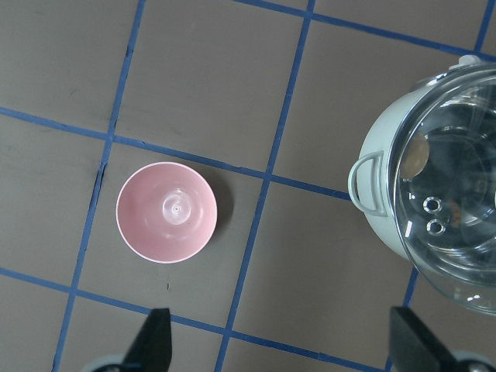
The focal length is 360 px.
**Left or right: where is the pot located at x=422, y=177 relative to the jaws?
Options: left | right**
right

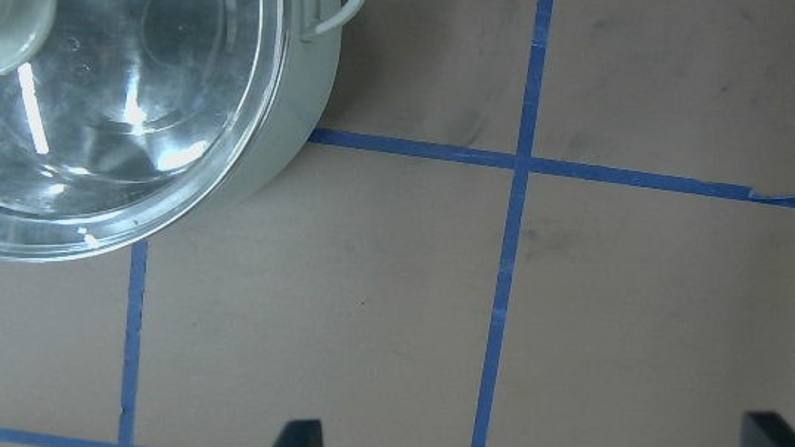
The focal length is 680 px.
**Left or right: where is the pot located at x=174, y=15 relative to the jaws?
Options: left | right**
left

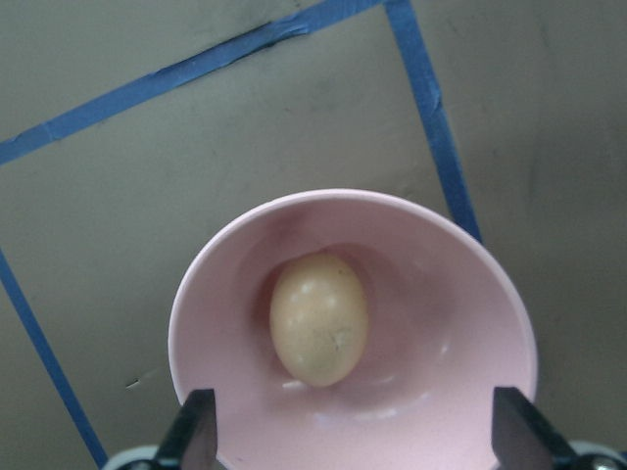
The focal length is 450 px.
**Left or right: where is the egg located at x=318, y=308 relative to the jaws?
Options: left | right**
left

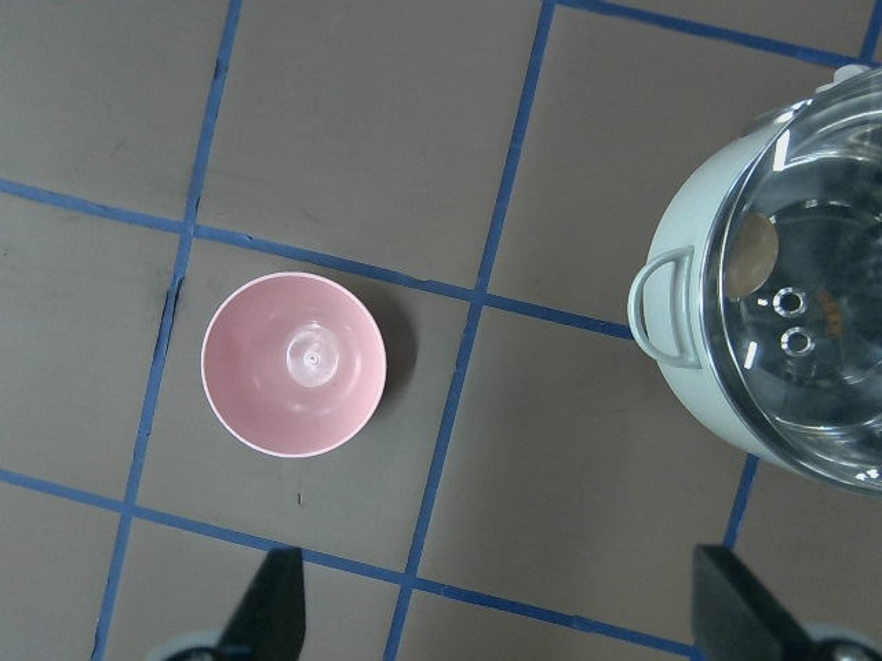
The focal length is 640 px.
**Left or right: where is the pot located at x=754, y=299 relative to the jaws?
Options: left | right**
right

